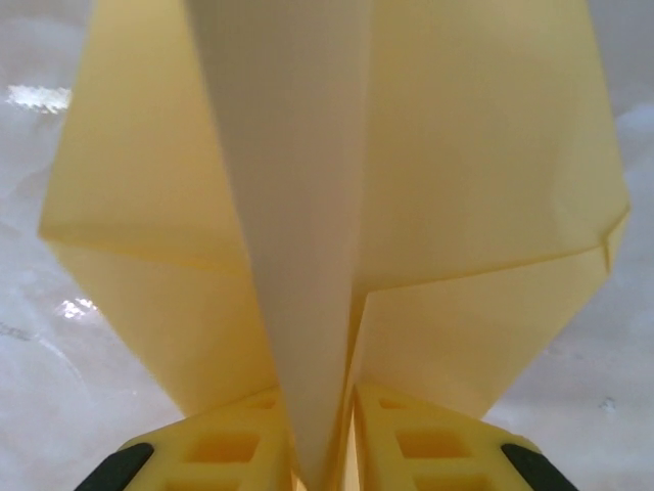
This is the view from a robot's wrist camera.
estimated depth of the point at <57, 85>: 75 mm.
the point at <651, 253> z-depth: 89 mm.
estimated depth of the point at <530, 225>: 83 mm.
